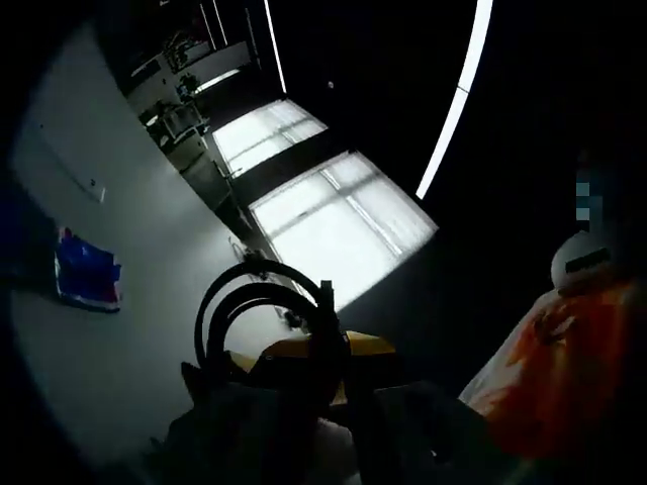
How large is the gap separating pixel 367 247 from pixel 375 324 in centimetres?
88.3

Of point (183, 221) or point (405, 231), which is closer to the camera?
point (183, 221)

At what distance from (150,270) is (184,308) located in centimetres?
12.1

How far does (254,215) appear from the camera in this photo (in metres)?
2.614

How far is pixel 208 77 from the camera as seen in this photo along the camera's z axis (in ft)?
10.892

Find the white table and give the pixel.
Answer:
(121, 333)

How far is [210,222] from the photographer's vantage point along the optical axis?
40.09 inches

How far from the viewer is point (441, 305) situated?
6.615 ft

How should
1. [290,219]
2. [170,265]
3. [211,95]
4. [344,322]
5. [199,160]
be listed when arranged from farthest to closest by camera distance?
[211,95] → [290,219] → [344,322] → [199,160] → [170,265]

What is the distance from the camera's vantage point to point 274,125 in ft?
11.177

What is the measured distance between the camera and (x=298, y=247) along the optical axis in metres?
2.465

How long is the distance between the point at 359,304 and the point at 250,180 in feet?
7.305

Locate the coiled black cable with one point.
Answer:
(266, 312)

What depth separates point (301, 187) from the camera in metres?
2.796

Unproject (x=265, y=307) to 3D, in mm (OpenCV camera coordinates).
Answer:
(-353, 370, 1098)

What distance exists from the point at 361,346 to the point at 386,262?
7.669 feet

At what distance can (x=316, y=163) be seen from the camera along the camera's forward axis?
2.946 m

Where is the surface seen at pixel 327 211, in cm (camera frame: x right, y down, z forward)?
(-3.4, -35.5, 263.3)

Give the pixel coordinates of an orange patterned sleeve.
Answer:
(547,374)

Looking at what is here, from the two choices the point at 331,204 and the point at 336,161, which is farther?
the point at 336,161
